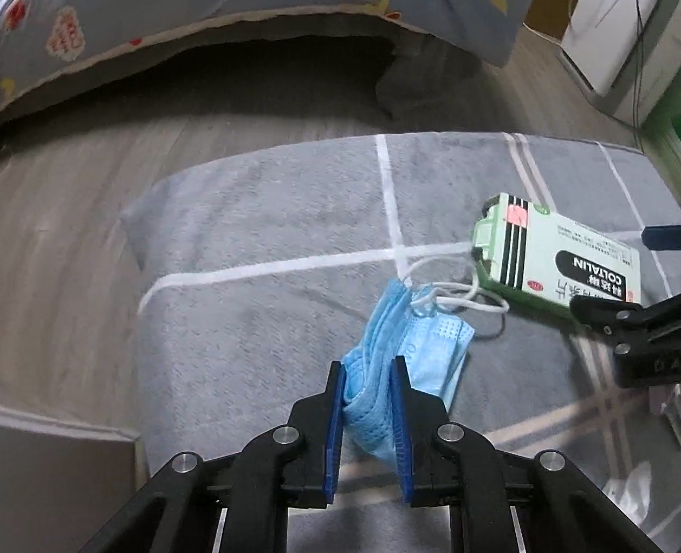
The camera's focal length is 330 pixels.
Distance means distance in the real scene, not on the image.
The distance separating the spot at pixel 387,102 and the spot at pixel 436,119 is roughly 0.11 metres.
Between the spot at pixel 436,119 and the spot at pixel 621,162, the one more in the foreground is the spot at pixel 621,162.
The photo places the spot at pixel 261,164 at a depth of 0.23 metres.
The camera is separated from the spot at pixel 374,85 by 0.65 metres.
